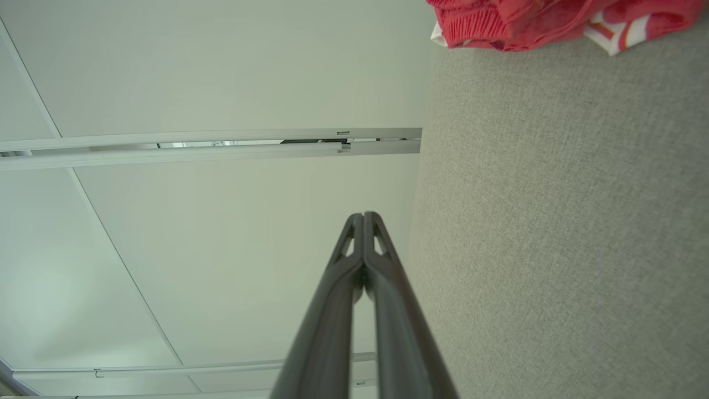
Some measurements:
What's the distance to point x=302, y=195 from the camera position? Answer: 0.767 m
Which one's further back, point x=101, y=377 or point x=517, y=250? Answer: Point x=101, y=377
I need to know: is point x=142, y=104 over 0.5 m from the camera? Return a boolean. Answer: True
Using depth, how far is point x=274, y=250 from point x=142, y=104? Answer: 0.506 m
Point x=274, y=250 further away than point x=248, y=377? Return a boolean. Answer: False
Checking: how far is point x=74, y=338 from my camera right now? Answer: 0.920 m
